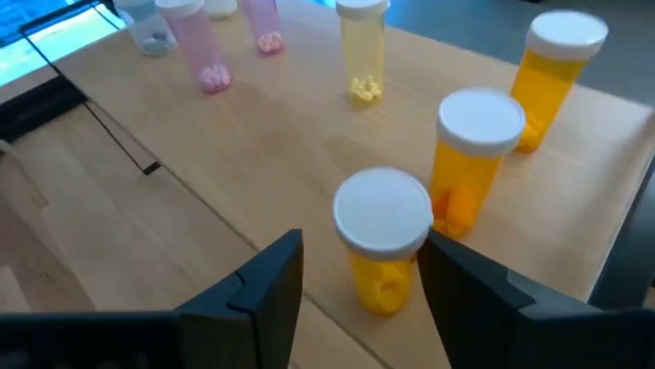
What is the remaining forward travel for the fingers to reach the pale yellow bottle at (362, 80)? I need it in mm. Approximately 113 mm.
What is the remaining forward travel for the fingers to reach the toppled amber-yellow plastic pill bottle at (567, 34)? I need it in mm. Approximately 45 mm.
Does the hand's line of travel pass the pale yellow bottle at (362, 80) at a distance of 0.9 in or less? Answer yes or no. no
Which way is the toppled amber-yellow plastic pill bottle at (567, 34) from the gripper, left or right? Right for the toppled amber-yellow plastic pill bottle at (567, 34).
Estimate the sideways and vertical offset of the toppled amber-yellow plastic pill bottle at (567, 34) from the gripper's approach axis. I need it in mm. The sideways and vertical offset from the gripper's axis to the toppled amber-yellow plastic pill bottle at (567, 34) is 81 mm right and 66 mm up.
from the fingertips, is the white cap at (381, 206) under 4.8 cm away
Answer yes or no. yes
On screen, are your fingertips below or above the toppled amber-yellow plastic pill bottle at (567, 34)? The fingertips appear below the toppled amber-yellow plastic pill bottle at (567, 34) in the camera image.
